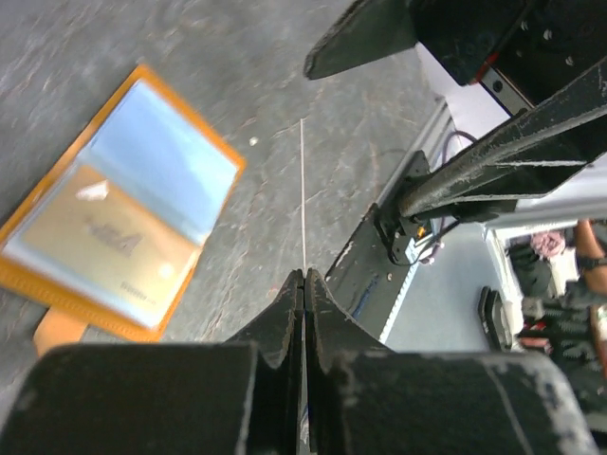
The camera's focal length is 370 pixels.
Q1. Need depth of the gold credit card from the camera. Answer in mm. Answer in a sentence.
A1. The gold credit card appears at a camera distance of 208 millimeters.

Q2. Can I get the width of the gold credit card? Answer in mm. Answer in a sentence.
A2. The gold credit card measures 56 millimeters across.

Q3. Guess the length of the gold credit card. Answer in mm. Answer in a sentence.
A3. The longest measurement of the gold credit card is around 89 millimeters.

